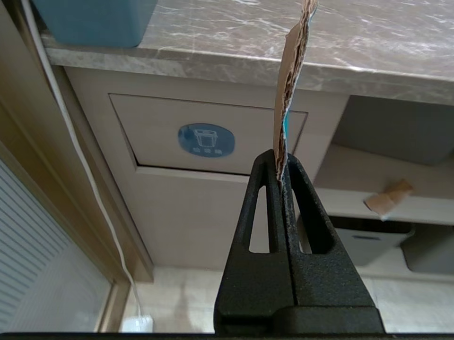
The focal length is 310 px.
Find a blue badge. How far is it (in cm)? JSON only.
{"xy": [205, 140], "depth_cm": 54.1}
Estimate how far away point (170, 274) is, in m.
1.062
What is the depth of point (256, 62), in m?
0.360
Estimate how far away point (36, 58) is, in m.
0.356
